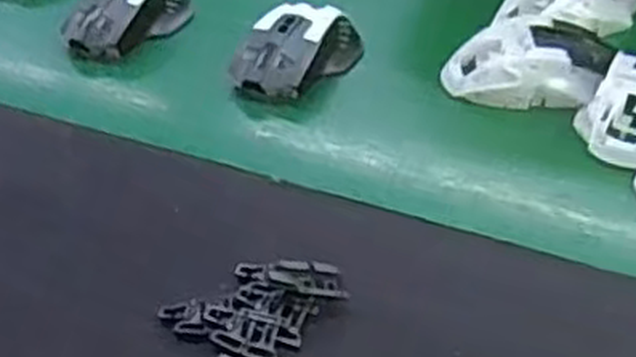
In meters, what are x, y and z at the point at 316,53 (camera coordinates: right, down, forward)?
(-0.002, -0.087, 0.646)

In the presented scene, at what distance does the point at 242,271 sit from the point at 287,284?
30 mm

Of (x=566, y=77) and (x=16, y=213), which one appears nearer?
(x=16, y=213)

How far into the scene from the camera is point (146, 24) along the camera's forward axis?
712 mm

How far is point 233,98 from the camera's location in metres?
0.66

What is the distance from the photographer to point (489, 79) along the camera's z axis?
0.64 meters

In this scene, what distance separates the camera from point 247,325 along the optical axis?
0.48m

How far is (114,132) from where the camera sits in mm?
619

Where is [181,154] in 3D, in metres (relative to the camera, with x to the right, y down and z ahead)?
(-0.090, -0.016, 0.597)

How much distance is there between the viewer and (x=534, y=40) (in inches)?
25.03

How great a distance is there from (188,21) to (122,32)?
2.59 inches

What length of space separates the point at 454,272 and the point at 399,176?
0.09 meters

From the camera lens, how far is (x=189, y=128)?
631 mm

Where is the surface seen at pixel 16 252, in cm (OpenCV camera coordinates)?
(-18.0, 4.4, 52.8)

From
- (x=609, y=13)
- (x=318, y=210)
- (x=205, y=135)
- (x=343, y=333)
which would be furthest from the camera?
(x=609, y=13)

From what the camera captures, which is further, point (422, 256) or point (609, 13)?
point (609, 13)

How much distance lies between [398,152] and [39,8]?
38.7 cm

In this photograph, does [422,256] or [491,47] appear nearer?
[422,256]

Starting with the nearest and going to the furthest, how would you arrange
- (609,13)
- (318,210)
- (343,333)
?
(343,333)
(318,210)
(609,13)

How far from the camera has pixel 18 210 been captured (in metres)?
0.56

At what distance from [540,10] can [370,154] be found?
0.620 feet

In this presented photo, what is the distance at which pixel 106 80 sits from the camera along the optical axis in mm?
685
